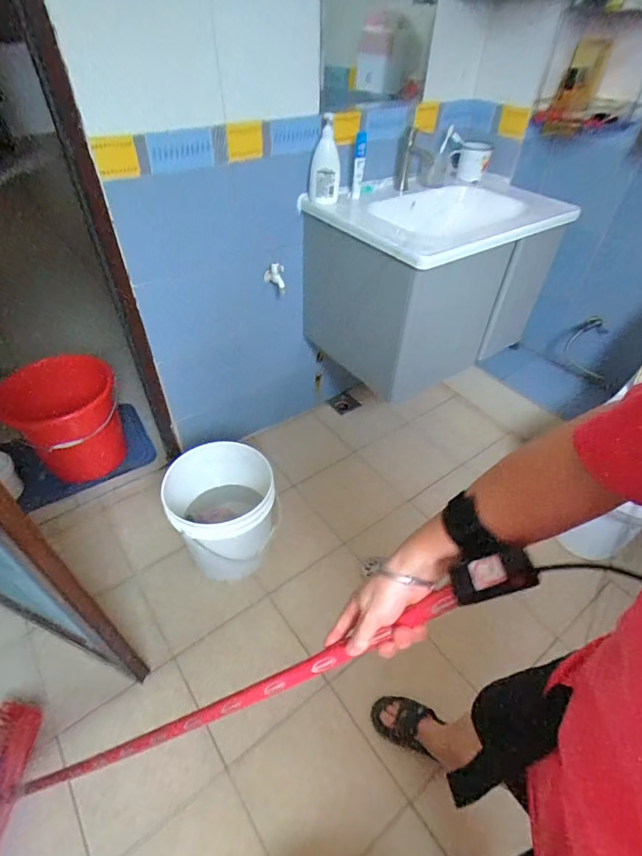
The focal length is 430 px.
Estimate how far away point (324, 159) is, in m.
1.116
